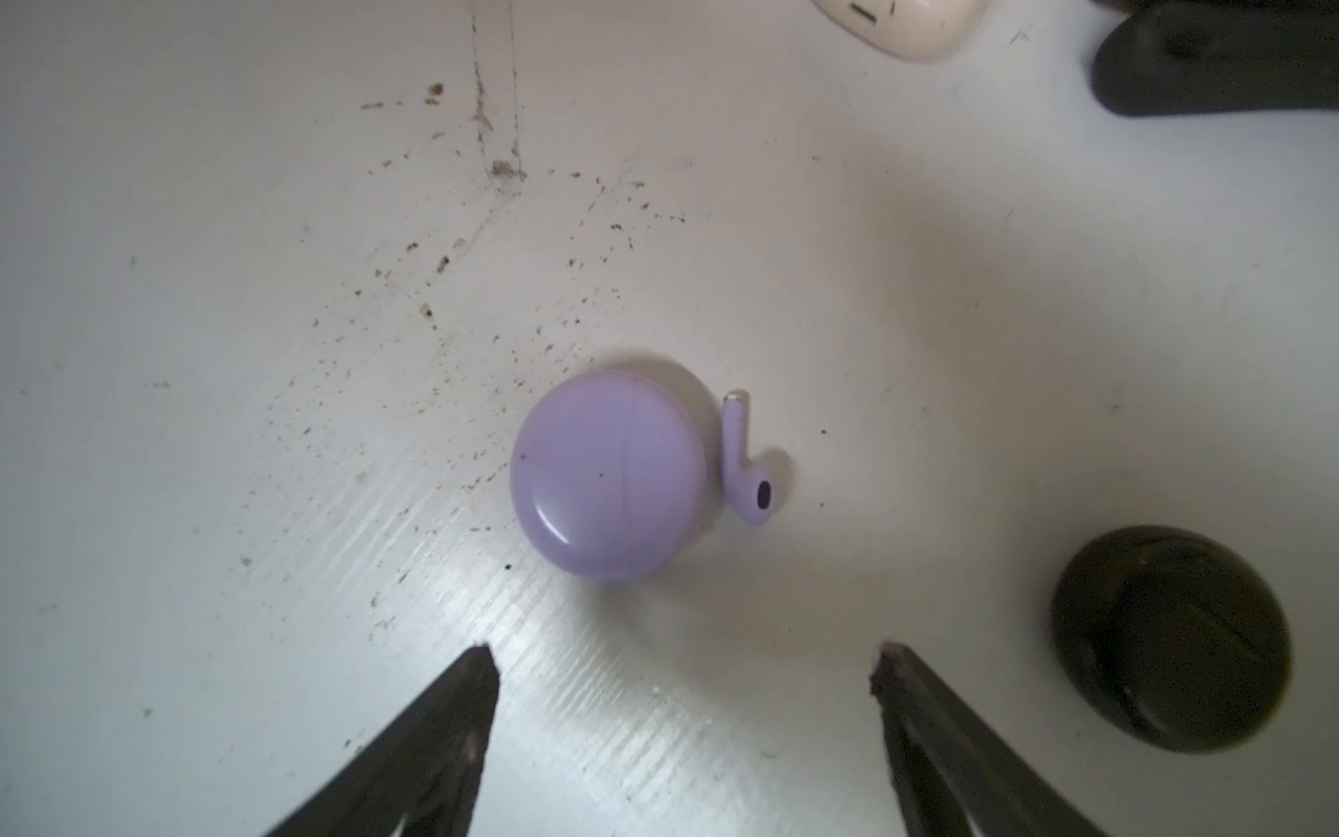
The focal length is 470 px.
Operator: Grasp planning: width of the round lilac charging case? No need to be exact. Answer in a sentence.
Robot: I'd put it at 2 inches.
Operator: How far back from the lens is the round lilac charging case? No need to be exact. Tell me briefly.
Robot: Looks like 4 inches.
